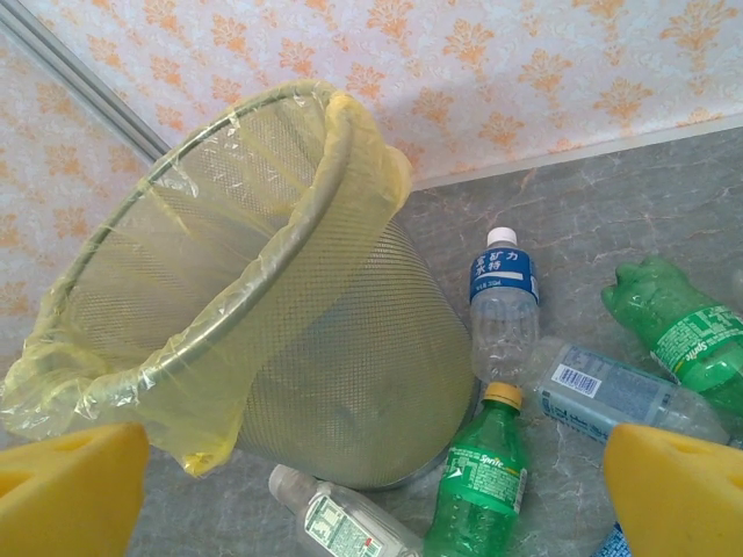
Q: Starting from the middle of the photo, should the arm slide left or right to touch the yellow cap located at (506, 393)?
A. right B. left
A: A. right
Q: Suppose someone at the camera is told the yellow cap located at (506, 393) is leftward of the green Sprite bottle located at (692, 335). Were they told the truth?
A. yes B. no
A: A. yes
